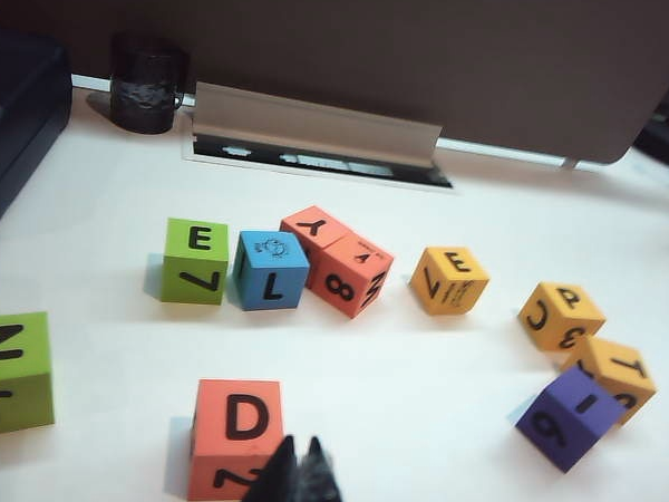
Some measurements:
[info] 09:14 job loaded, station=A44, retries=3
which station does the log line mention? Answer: station A44
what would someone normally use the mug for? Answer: it's for drinking things like coffee or tea.
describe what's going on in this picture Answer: a bunch of colorful blocks with letters and numbers on them are scattered on a white table, with a dark mug near the back and dark gripper tips at the bottom.
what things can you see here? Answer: colorful letter blocks, a dark mug, gripper tips
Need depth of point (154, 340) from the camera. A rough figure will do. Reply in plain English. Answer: That's 39 cm.
